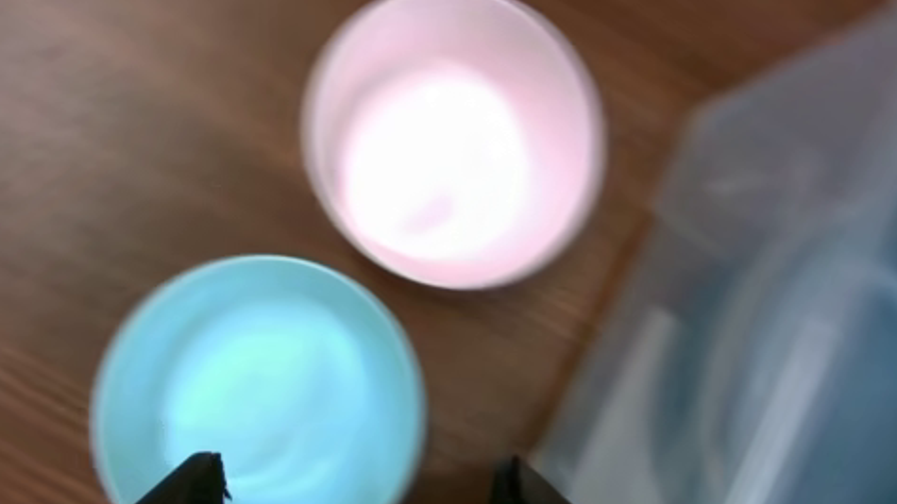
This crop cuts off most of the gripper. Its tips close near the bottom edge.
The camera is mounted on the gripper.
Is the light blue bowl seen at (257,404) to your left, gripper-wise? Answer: yes
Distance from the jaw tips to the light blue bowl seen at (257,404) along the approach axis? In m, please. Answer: 0.143
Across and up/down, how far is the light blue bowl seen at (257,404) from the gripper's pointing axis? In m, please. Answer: 0.045 left, then 0.100 down
